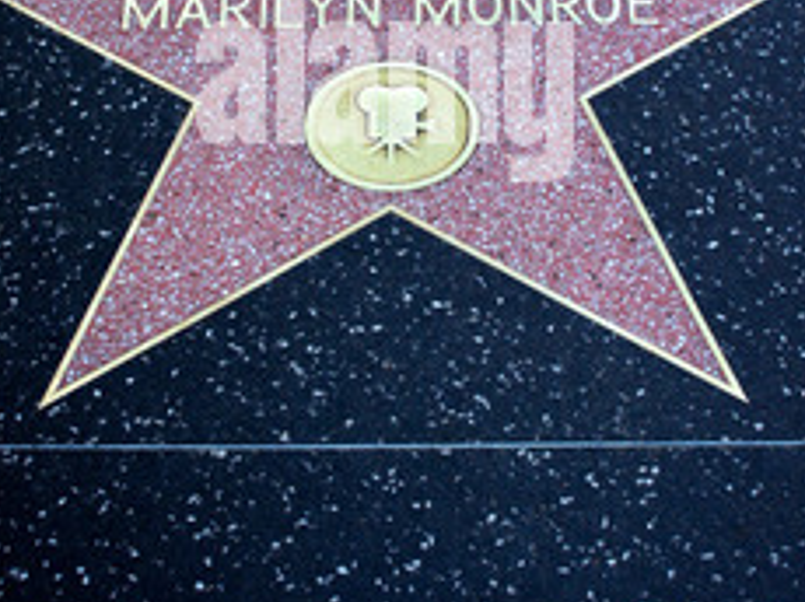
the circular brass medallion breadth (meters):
0.15
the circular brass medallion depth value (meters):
1.90
